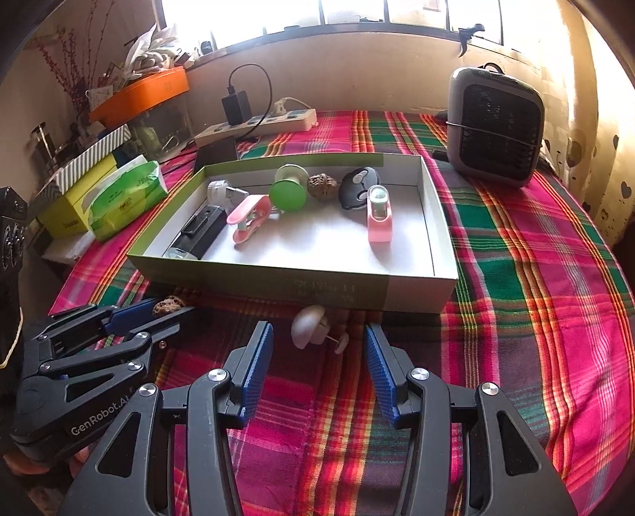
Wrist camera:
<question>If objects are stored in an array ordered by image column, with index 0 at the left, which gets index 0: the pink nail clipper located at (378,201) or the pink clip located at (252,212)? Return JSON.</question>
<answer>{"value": "the pink clip"}</answer>
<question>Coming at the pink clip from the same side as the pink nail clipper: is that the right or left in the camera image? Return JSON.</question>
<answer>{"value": "right"}</answer>
